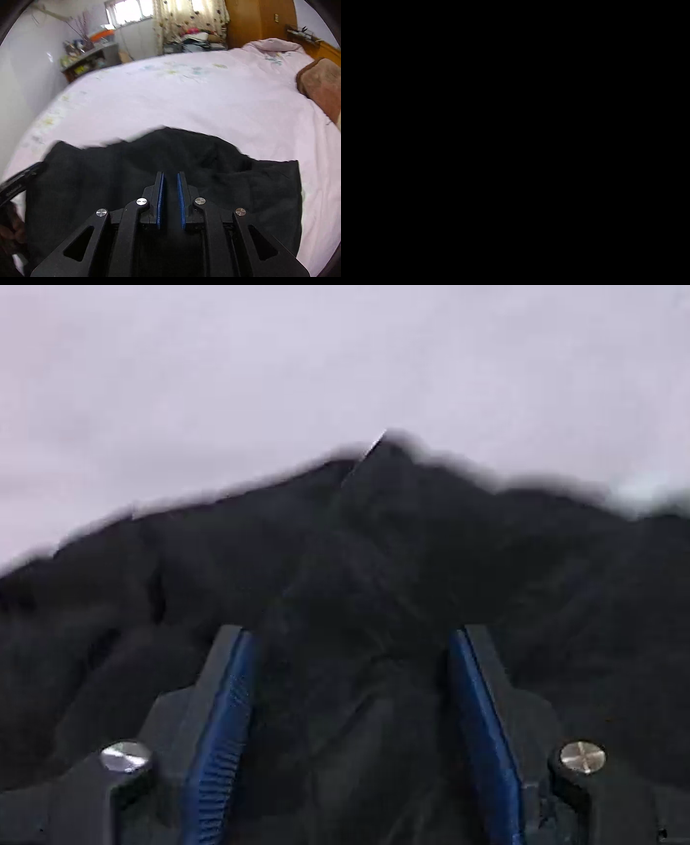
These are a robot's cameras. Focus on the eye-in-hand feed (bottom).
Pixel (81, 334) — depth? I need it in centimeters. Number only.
24.7

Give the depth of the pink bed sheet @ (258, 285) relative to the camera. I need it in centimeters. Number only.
29.7

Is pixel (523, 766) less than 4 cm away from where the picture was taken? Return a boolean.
False

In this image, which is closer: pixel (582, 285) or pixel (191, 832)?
pixel (191, 832)

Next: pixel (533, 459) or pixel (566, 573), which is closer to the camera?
pixel (566, 573)

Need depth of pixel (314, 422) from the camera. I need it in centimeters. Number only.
24.2

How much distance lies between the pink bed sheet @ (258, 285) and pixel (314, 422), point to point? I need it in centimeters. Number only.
11.1

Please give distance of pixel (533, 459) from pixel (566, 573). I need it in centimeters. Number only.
10.1

